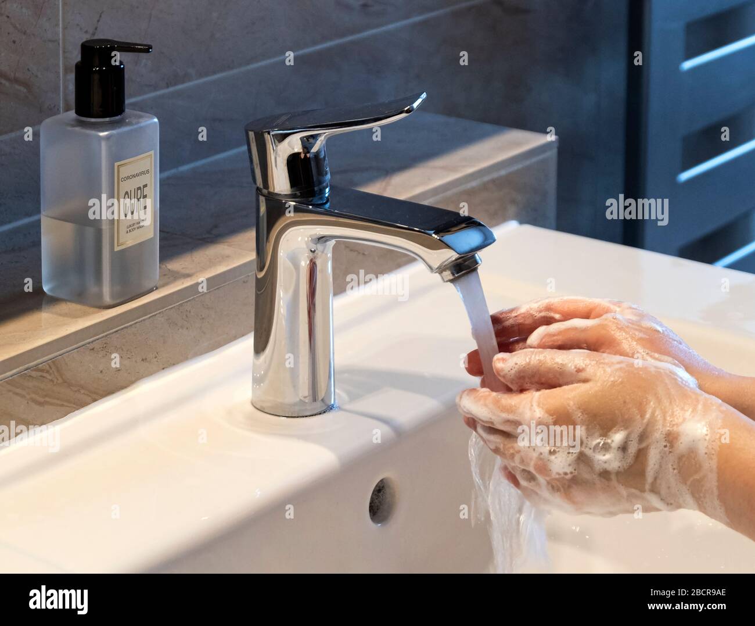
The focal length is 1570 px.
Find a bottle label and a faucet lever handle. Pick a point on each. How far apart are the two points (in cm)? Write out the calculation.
Bottle label: at (135, 200), depth ≈ 96.7 cm
Faucet lever handle: at (305, 145), depth ≈ 88.5 cm
Difference in the image plane ≈ 11.2 cm
Depth difference = 96.7 - 88.5 = 8.2 cm
Distance = sqrt(difference in the image plane^2 + depth difference^2) = sqrt(11.2^2 + 8.2^2) = 13.9 cm
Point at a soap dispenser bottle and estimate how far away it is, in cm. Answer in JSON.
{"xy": [101, 186], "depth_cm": 94.7}
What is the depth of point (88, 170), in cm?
94.7
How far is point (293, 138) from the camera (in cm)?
87.7
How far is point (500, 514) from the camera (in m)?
0.967
